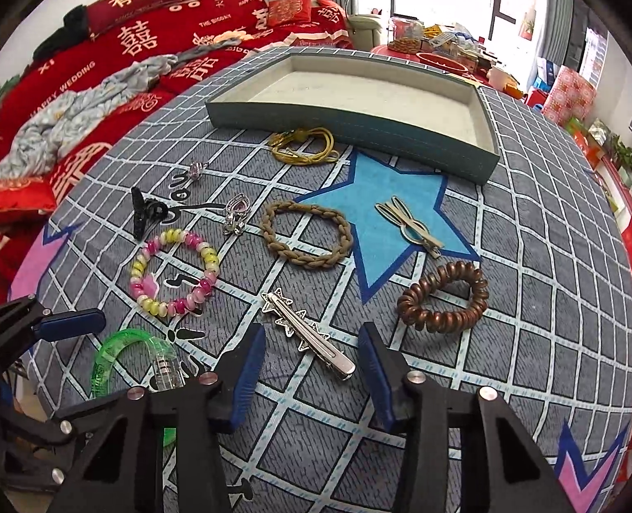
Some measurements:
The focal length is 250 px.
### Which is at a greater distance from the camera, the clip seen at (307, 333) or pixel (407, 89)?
pixel (407, 89)

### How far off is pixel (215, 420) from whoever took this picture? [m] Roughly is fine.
approx. 0.06 m

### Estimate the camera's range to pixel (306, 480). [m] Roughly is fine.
approx. 0.09 m

